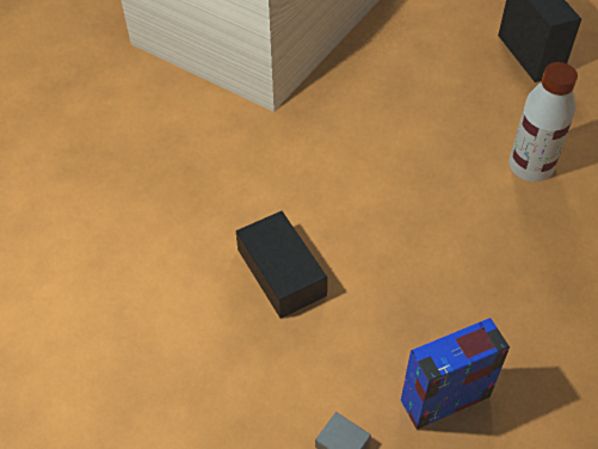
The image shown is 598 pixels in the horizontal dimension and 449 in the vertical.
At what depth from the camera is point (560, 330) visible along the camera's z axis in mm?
717

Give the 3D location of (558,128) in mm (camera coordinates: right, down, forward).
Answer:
(243, -90, 757)

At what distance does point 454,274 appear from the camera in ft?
2.473

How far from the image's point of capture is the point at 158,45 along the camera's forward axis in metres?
0.920

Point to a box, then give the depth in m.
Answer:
(452, 373), 0.601 m

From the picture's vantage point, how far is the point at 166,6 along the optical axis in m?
0.860

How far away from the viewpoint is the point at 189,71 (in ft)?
3.016

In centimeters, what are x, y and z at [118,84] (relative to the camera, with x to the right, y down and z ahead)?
(-19.9, -15.5, 90.9)

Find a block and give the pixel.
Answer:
(343, 441)

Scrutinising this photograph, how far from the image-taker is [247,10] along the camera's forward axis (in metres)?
0.790

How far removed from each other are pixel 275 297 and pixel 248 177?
0.533ft

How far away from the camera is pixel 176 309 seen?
735 millimetres

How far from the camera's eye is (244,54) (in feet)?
2.760
